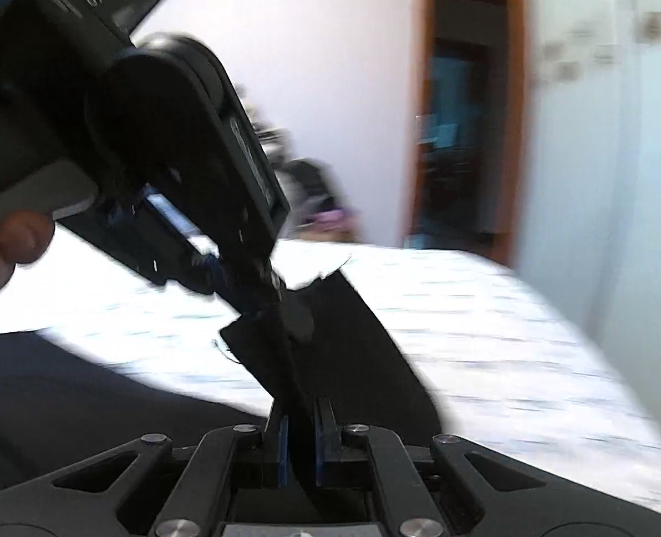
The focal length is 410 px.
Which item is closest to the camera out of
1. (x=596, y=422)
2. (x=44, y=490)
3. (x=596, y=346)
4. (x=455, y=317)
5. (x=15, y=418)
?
(x=44, y=490)

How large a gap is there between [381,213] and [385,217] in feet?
0.118

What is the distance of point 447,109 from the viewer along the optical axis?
370.3 cm

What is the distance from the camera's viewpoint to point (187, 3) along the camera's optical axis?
7.832 ft

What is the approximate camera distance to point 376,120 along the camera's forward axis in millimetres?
2552

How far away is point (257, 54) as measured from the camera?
2.476 meters

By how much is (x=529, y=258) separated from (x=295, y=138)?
1733 millimetres

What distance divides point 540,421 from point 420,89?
2.571m

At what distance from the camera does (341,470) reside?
8.5 cm

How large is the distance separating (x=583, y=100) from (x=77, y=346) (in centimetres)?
126.0

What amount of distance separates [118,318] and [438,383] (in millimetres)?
350

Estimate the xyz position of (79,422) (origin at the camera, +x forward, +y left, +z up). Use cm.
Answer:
(24.4, 18.0, -10.7)

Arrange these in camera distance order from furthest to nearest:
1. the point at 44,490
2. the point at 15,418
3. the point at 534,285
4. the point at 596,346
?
the point at 534,285 > the point at 596,346 > the point at 15,418 > the point at 44,490

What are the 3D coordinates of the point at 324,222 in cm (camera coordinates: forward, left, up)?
(240.8, 3.6, 26.9)

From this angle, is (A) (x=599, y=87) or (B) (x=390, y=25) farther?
(B) (x=390, y=25)

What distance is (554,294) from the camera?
43.10 inches

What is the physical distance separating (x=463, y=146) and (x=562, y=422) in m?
3.932

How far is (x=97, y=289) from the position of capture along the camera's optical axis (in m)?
0.516

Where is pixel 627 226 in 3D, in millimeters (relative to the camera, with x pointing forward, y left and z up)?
(712, -625, 106)

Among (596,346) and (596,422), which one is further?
(596,346)

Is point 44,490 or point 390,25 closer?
point 44,490

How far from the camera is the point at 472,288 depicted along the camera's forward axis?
23.26 inches

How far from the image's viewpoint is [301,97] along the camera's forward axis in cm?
253.8
